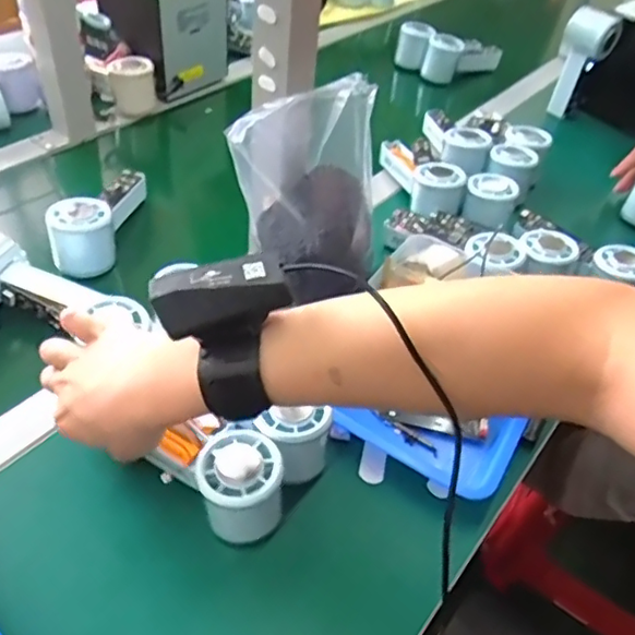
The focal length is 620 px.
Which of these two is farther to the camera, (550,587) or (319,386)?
(550,587)

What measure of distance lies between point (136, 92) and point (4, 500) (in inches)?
22.55

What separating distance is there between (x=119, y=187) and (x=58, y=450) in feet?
1.078

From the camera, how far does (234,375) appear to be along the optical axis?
1.078 feet

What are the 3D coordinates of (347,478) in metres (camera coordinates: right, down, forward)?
(0.023, 0.126, 0.483)

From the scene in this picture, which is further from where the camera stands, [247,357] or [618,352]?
[247,357]

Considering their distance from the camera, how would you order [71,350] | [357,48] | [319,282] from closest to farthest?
[71,350]
[319,282]
[357,48]

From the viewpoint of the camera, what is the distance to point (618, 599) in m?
1.017

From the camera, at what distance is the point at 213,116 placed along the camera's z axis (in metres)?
0.878

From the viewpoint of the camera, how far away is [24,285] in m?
0.547

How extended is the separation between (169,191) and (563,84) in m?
0.622

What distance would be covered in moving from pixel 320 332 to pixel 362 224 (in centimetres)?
26.7

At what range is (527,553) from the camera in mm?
1063

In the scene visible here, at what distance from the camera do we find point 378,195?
79.1 cm

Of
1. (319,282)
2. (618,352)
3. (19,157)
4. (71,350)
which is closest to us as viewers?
(618,352)

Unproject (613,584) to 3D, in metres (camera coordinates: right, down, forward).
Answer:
(0.486, 0.438, 1.016)

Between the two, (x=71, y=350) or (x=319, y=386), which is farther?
(x=71, y=350)

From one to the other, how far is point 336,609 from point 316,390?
235 millimetres

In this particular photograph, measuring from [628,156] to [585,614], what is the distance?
76.1cm

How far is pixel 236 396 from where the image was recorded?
13.14 inches

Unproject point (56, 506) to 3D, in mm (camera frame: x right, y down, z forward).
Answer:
(-185, 134, 437)

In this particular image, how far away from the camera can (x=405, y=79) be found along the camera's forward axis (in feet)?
3.387

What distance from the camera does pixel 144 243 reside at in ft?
3.215
